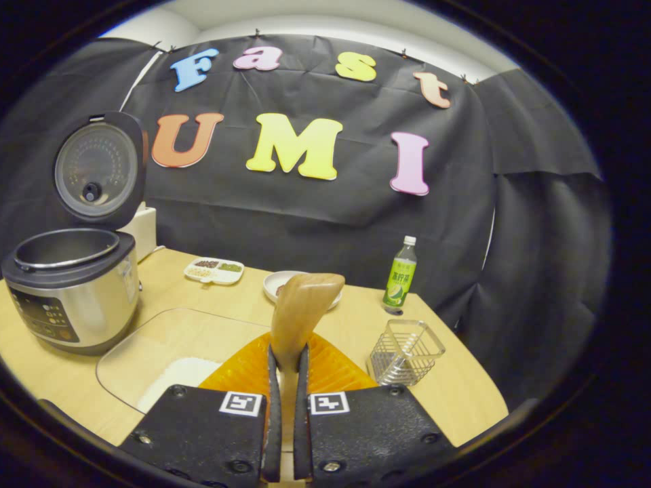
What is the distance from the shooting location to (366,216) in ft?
2.629

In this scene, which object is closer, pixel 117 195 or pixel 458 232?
pixel 117 195

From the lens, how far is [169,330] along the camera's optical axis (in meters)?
0.259

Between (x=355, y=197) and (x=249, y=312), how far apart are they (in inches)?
23.15

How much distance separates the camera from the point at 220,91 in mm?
619

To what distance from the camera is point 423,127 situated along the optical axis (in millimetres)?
735

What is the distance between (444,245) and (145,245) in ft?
3.528

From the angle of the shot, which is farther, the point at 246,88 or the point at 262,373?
the point at 246,88

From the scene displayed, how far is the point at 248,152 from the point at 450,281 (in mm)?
1009

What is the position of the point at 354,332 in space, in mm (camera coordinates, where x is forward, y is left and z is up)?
(403, -65, -199)

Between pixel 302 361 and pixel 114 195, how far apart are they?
38.8 centimetres

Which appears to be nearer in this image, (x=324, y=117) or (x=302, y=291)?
(x=302, y=291)

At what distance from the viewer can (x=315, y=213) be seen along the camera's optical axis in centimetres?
79.4

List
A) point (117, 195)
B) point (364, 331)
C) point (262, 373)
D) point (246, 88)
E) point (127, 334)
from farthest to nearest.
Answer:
point (246, 88)
point (364, 331)
point (117, 195)
point (127, 334)
point (262, 373)

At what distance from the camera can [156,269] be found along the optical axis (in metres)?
0.453

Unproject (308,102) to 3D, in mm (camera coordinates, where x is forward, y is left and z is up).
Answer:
(707, 35, 650)

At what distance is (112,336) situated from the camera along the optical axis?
0.145 metres

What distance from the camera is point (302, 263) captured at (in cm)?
82.4

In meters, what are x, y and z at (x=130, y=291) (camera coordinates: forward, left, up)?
(0.212, 0.276, -0.078)

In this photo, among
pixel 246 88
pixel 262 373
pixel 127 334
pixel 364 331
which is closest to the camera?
pixel 262 373

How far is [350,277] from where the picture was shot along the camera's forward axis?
0.843 meters

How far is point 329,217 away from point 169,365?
0.713m

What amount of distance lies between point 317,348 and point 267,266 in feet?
2.400
